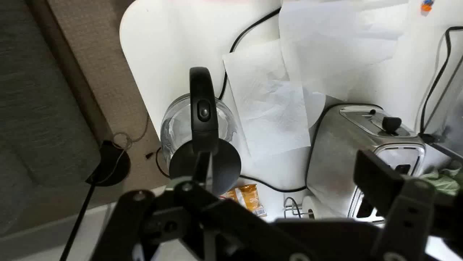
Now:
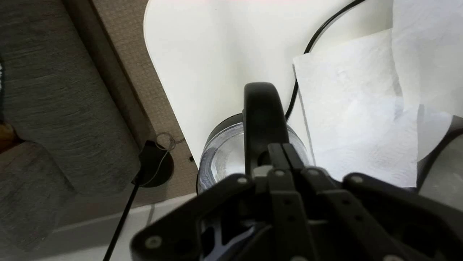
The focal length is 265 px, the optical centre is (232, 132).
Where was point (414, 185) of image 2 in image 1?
[309, 145]
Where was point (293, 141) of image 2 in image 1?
[225, 111]
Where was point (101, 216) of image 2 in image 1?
[54, 219]
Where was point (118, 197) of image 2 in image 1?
[73, 198]
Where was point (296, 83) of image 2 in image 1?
[225, 73]
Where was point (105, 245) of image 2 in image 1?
[61, 246]
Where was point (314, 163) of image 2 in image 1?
[241, 130]
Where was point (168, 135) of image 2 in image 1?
[125, 135]
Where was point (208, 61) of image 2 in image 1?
[165, 56]
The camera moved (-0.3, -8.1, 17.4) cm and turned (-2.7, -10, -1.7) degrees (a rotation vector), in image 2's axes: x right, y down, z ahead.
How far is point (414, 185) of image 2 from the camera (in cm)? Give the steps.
Match in image 1: (309, 145)
Lens distortion: small
Corrected for the turn = (309, 145) rotated by (2.7, 10, 1.7) degrees = (362, 136)
Parallax in x = 362 - 414 = -52 px
Pixels from centre = 362 - 232 = 130 px
Depth = (focal length · move right - pixels from centre · move ahead) / parallax = (265 · (-0.3) - 130 · 17.4) / (-52) = (-79.5 - 2262) / (-52) = -2341.5 / (-52) = 45.0 cm
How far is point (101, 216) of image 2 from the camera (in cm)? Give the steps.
Match in image 1: (54, 219)
Lens distortion: small
Corrected for the turn = (54, 219) rotated by (2.7, 10, 1.7) degrees = (114, 194)
Parallax in y = 194 - 216 = -22 px
Pixels from centre = 194 - 132 = 62 px
Depth = (focal length · move down - pixels from centre · move ahead) / parallax = (265 · (-8.1) - 62 · 17.4) / (-22) = (-2146.5 - 1078.8) / (-22) = -3225.3 / (-22) = 146.6 cm
